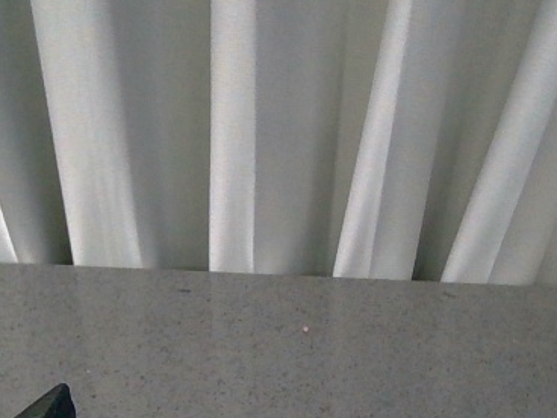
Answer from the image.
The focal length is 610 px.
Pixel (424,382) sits 50 centimetres from the camera.
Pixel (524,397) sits 49 centimetres from the camera.
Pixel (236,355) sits 53 centimetres from the camera.
